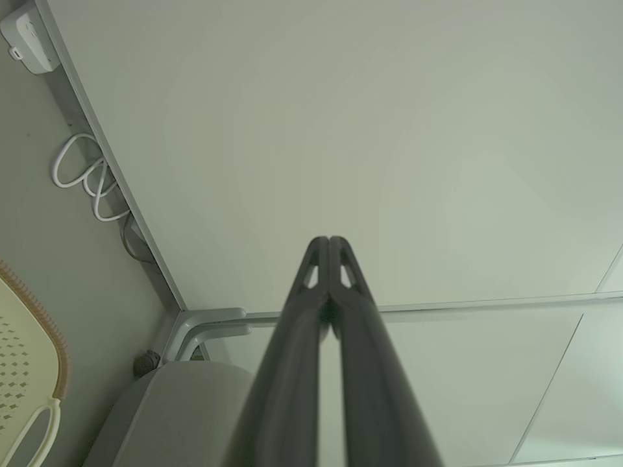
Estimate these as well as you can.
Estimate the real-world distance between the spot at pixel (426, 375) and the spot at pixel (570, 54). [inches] 38.8 inches
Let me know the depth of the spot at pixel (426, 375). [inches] 42.1 inches
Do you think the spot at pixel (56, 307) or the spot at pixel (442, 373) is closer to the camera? the spot at pixel (56, 307)
